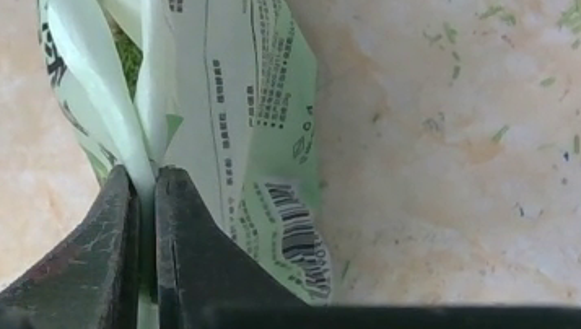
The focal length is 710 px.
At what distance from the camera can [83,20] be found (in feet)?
0.427

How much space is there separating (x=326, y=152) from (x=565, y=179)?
4.54 inches

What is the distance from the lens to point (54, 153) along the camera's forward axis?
40.9 centimetres

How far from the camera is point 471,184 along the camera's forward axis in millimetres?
375

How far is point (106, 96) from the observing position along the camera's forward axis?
130 mm

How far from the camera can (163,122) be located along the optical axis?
0.448 ft

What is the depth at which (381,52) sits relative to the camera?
1.243 ft

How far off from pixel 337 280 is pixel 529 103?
13.2cm

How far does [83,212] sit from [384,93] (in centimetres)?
18.5

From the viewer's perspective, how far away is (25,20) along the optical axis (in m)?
0.410

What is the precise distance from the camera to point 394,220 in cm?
38.2

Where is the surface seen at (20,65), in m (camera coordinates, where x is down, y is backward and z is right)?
(-0.060, -0.411, -0.166)

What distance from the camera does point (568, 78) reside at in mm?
366

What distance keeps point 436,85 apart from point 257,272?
299 mm

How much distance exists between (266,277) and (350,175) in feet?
0.967

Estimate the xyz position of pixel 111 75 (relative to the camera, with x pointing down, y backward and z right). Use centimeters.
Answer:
(-1.7, -13.0, -3.4)

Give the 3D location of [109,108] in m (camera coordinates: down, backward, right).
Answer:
(-0.011, -0.130, -0.034)
